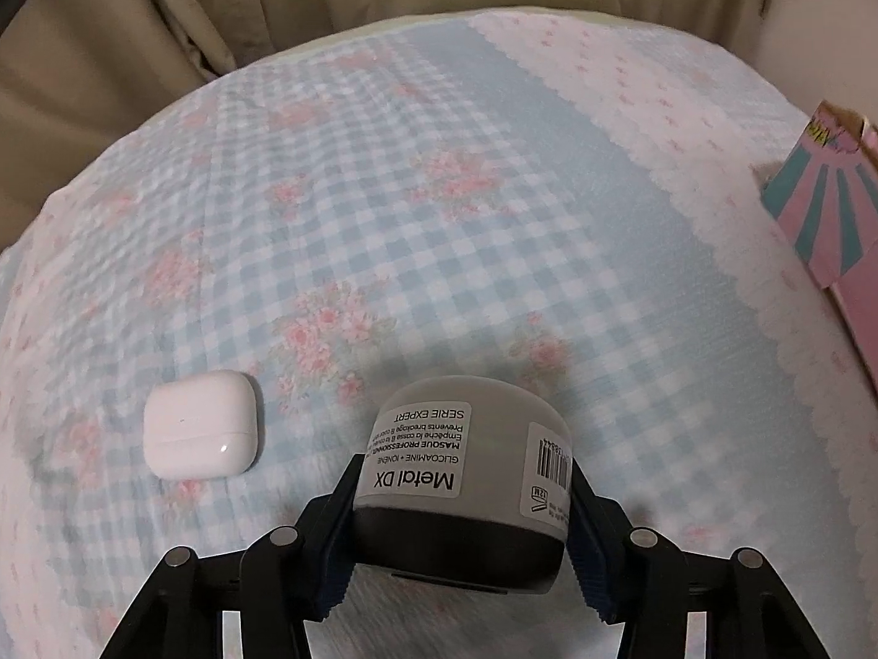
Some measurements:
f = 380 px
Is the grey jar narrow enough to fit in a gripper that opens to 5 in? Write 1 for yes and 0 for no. 1
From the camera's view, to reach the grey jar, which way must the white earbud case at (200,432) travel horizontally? right
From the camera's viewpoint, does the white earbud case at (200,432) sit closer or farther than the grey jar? farther
